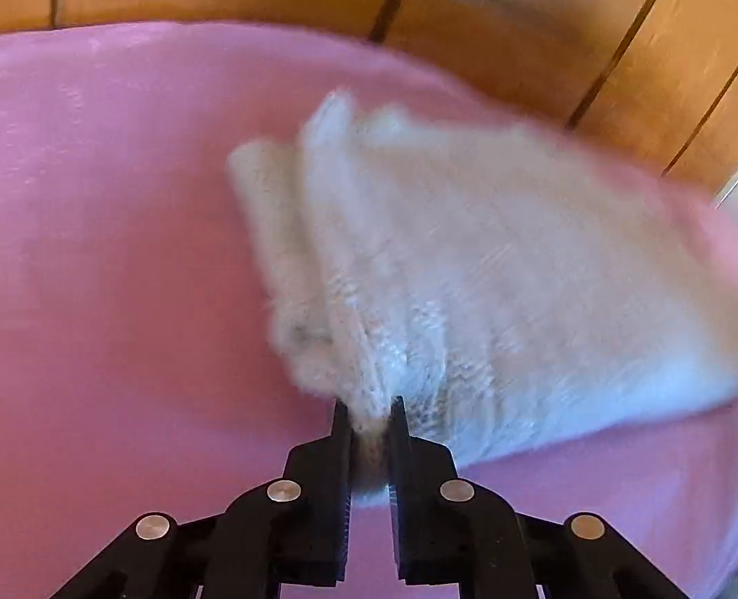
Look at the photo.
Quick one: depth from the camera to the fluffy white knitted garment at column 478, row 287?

The camera is 17.8 centimetres from the fluffy white knitted garment at column 478, row 287.

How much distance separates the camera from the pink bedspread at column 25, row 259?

That's 14.9 centimetres.

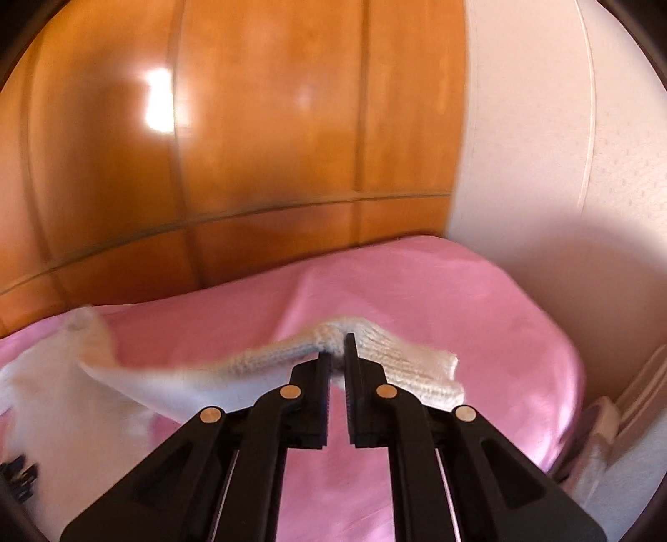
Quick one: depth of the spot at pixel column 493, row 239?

The camera is 71.4 centimetres from the spot at pixel column 493, row 239.

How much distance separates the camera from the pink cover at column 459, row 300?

That's 46.5 centimetres.

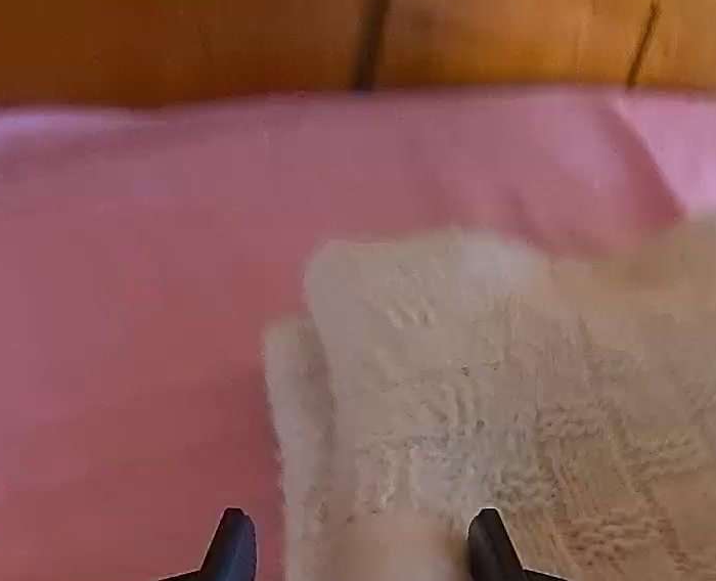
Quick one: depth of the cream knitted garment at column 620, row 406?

The camera is 17.9 centimetres from the cream knitted garment at column 620, row 406.

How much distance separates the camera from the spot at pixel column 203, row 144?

That's 40.0 centimetres.

